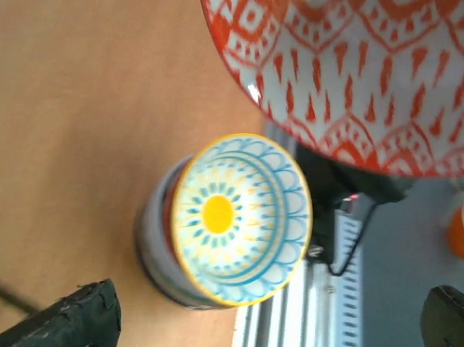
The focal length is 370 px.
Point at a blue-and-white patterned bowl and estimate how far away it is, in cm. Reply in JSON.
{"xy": [242, 202], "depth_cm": 30.8}
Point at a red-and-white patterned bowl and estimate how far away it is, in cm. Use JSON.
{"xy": [407, 64], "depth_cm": 13.1}
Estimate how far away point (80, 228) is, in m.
0.32
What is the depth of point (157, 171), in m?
0.38
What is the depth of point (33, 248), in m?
0.29
